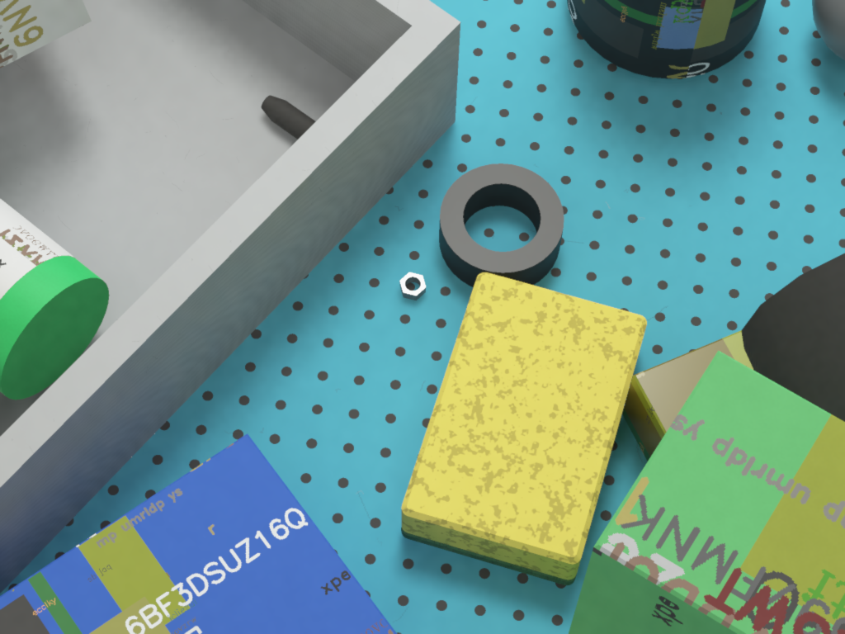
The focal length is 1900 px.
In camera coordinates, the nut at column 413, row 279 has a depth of 784 mm.
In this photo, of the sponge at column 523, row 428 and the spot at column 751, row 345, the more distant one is the sponge at column 523, row 428.
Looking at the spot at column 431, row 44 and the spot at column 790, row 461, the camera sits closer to the spot at column 790, row 461.
